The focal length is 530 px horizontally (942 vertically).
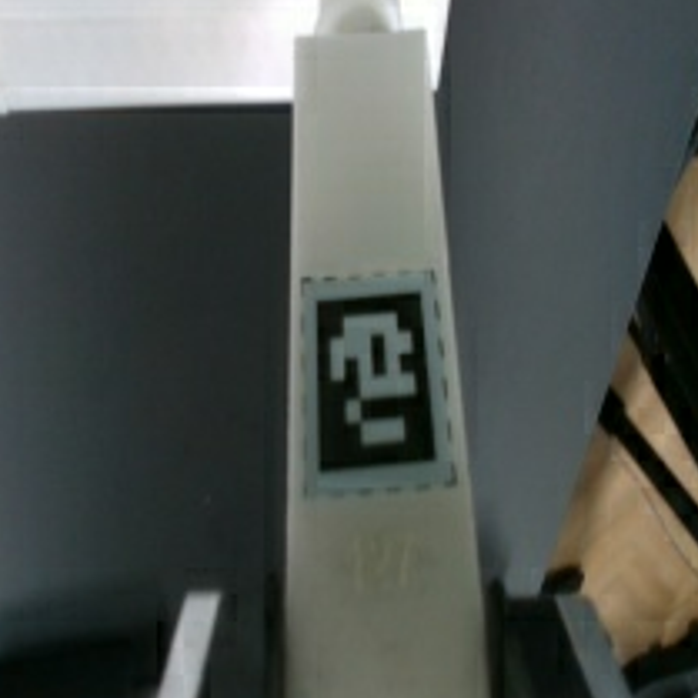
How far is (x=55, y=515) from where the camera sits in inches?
13.58

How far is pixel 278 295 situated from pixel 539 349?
0.577ft

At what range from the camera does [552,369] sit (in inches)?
14.28

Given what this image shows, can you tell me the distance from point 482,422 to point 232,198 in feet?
0.663

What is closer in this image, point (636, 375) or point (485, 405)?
point (485, 405)

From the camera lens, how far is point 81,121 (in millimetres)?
239

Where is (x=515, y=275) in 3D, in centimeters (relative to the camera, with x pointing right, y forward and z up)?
(10.1, 32.0, 2.5)

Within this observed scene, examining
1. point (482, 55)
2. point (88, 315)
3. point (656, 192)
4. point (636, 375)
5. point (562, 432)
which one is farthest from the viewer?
point (636, 375)

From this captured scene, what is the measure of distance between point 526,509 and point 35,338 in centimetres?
35.5

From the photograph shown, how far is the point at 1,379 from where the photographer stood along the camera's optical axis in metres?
0.291

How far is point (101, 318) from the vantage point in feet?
0.935

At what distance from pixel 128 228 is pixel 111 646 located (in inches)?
9.43

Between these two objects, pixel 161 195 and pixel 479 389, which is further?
pixel 479 389

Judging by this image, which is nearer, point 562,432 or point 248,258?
point 248,258

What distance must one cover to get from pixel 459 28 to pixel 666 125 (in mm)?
132

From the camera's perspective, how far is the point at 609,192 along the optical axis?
306 mm

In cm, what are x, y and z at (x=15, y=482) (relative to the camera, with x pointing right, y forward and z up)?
(-20.6, 32.7, -4.6)

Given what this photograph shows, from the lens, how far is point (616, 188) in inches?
12.00

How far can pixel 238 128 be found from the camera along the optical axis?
25.1cm

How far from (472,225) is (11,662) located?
0.390 metres

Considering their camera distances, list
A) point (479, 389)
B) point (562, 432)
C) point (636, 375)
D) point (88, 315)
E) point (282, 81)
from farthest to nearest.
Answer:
point (636, 375)
point (562, 432)
point (479, 389)
point (88, 315)
point (282, 81)

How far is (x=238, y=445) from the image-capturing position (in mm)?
344

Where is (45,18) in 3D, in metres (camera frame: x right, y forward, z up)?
(-0.109, 0.190, 0.067)
